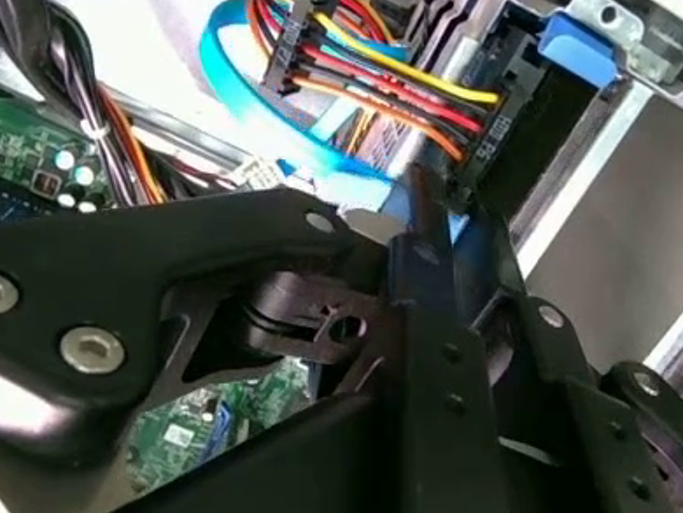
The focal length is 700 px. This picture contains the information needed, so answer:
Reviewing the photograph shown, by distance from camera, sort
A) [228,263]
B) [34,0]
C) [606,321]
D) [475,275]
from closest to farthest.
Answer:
[228,263]
[475,275]
[34,0]
[606,321]

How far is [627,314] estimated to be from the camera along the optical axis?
0.22m

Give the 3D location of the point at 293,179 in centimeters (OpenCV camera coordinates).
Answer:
(-1.8, -3.0, 27.1)

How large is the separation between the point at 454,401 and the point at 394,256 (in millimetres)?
37

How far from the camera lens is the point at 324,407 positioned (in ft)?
0.29

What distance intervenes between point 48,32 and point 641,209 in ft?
0.65

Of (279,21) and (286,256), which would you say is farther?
(279,21)

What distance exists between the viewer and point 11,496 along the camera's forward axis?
6.8 centimetres

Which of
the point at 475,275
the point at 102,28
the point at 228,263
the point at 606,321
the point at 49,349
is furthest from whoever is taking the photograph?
the point at 102,28

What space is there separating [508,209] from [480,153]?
1.9 cm

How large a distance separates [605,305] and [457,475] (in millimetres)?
179

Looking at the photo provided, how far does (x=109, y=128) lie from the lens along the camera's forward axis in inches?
9.53

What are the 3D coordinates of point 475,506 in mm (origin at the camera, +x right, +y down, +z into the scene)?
(14, 27, 72)

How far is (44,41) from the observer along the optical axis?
0.21 metres

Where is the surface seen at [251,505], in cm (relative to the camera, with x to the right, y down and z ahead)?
(-0.9, 2.5, 7.1)

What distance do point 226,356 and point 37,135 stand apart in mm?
227

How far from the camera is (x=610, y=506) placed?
7.9 centimetres

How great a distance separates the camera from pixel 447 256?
124 mm

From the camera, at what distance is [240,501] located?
0.07m

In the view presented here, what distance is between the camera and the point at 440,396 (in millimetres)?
86

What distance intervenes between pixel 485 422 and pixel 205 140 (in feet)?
0.83

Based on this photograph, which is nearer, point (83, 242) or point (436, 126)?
point (83, 242)
